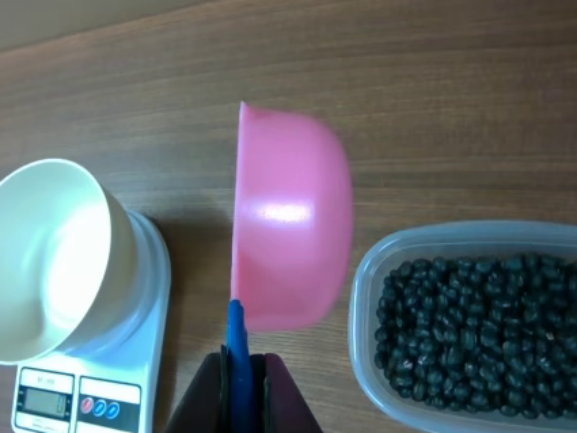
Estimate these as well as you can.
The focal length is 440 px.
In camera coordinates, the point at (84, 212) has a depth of 395 millimeters.
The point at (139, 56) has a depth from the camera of 508 millimeters.
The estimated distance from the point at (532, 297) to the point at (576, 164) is 128 millimeters.
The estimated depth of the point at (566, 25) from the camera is 372 millimeters.
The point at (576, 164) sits 339 millimeters from the camera.
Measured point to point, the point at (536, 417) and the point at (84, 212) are 374 millimeters apart.
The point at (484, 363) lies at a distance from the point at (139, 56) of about 468 millimeters.
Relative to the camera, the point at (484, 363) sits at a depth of 265 millimeters.
